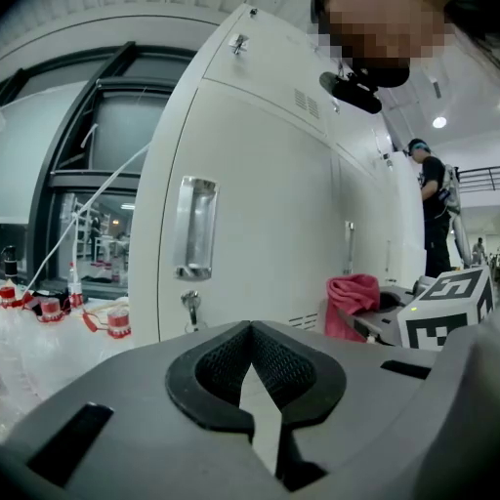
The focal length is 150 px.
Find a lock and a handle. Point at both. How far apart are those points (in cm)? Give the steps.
Lock: at (189, 306), depth ≈ 14.7 cm
Handle: at (195, 228), depth ≈ 15.0 cm
Difference in the image plane ≈ 8.4 cm
Depth difference = 15.0 - 14.7 = 0.3 cm
Straight-line distance = sqrt(difference in the image plane^2 + depth difference^2) = sqrt(8.4^2 + 0.3^2) = 8.4 cm
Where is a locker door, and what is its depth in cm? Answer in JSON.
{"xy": [263, 187], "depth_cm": 18.2}
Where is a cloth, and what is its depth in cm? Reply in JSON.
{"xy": [353, 304], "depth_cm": 16.2}
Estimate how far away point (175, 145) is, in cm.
13.6
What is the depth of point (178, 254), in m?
0.14
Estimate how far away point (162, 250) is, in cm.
13.7
